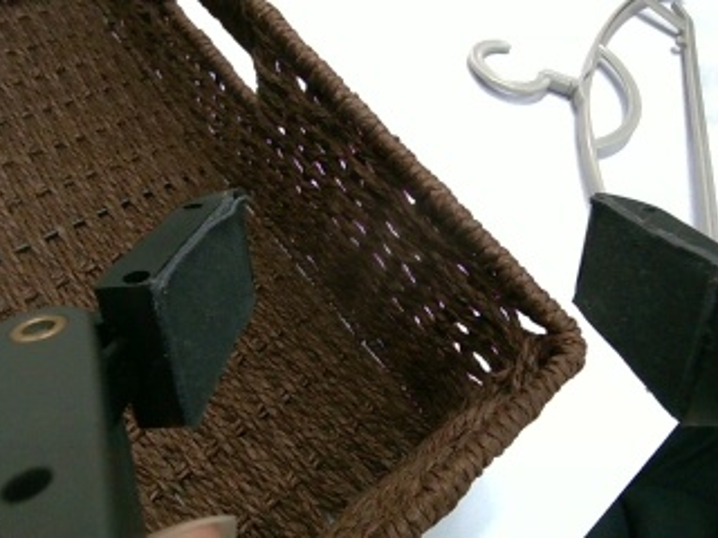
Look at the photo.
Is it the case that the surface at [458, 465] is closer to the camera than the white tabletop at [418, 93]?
yes

